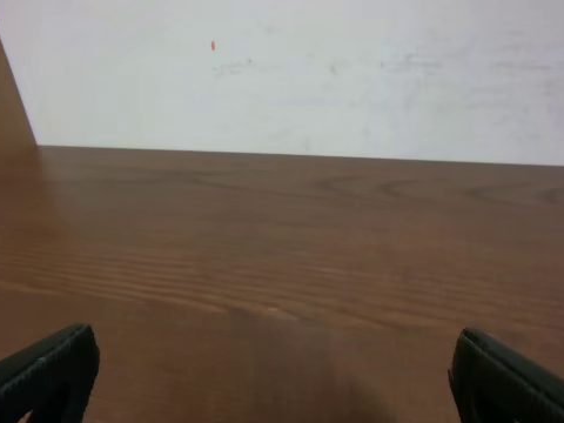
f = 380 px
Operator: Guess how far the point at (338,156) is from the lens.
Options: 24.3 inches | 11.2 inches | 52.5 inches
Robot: 24.3 inches
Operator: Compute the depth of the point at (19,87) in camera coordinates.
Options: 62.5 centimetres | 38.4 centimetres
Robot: 62.5 centimetres
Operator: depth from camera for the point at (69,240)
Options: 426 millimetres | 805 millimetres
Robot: 426 millimetres
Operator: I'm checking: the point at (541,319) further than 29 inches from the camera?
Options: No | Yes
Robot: No
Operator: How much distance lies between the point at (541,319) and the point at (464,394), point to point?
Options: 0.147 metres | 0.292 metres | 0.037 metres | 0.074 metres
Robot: 0.292 metres
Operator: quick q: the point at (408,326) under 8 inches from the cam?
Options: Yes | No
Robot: No
